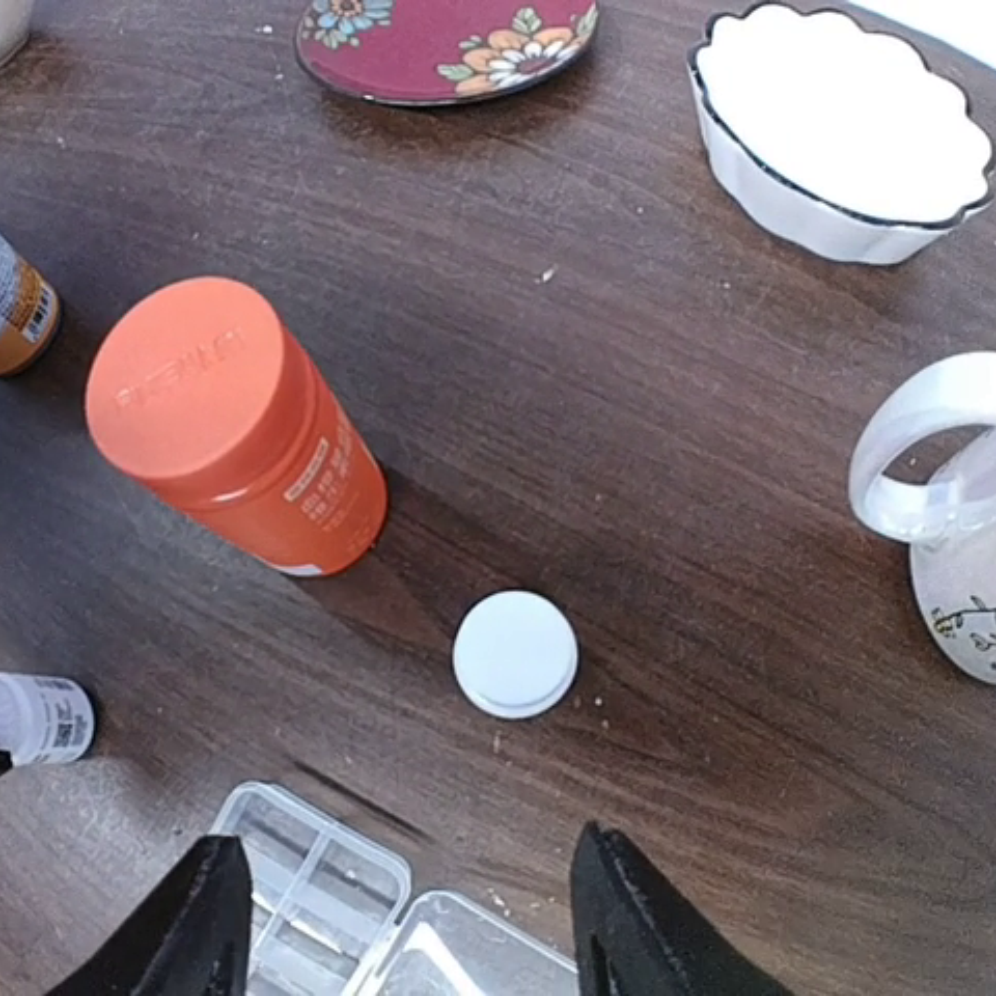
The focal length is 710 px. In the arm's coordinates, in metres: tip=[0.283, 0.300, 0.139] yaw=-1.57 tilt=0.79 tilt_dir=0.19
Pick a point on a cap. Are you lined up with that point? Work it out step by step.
Cap: pixel (515, 648)
Going straight down, the gripper lands at: (485, 801)
Offset right in the image: about 0.014 m
Offset up in the image: about 0.042 m
Image right, in the arm's axes = (cos(yaw), sin(yaw)) = (cos(-1.57), sin(-1.57)) = (0.001, -1.000)
Image up, in the arm's axes = (-sin(yaw), cos(yaw)) = (1.000, 0.001)
Move = offset right * image right + offset up * image up = 0.014 * (0.001, -1.000) + 0.042 * (1.000, 0.001) = (0.042, -0.014) m
Target = tip + move = (0.283, 0.300) + (0.042, -0.014) = (0.325, 0.286) m
Length of the move = sqrt(0.042^2 + (-0.014)^2) = 0.044 m
Lined up (within 0.02 m)? 0.044 >= 0.02, so no
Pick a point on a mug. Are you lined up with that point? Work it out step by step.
Mug: pixel (976, 528)
Going straight down, the gripper lands at: (485, 801)
Offset right in the image: about 0.154 m
Offset up in the image: about 0.061 m
Image right, in the arm's axes = (cos(yaw), sin(yaw)) = (cos(-1.57), sin(-1.57)) = (0.001, -1.000)
Image up, in the arm's axes = (-sin(yaw), cos(yaw)) = (1.000, 0.001)
Move = offset right * image right + offset up * image up = 0.154 * (0.001, -1.000) + 0.061 * (1.000, 0.001) = (0.061, -0.154) m
Target = tip + move = (0.283, 0.300) + (0.061, -0.154) = (0.344, 0.146) m
Length of the move = sqrt(0.061^2 + (-0.154)^2) = 0.166 m
Lined up (within 0.02 m)? 0.166 >= 0.02, so no
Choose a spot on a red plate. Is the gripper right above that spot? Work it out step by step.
Red plate: pixel (409, 52)
Going straight down, the gripper lands at: (485, 801)
Offset right in the image: about -0.012 m
Offset up in the image: about 0.341 m
Image right, in the arm's axes = (cos(yaw), sin(yaw)) = (cos(-1.57), sin(-1.57)) = (0.001, -1.000)
Image up, in the arm's axes = (-sin(yaw), cos(yaw)) = (1.000, 0.001)
Move = offset right * image right + offset up * image up = -0.012 * (0.001, -1.000) + 0.341 * (1.000, 0.001) = (0.341, 0.012) m
Target = tip + move = (0.283, 0.300) + (0.341, 0.012) = (0.624, 0.312) m
Length of the move = sqrt(0.341^2 + 0.012^2) = 0.341 m
Lined up (within 0.02 m)? 0.341 >= 0.02, so no
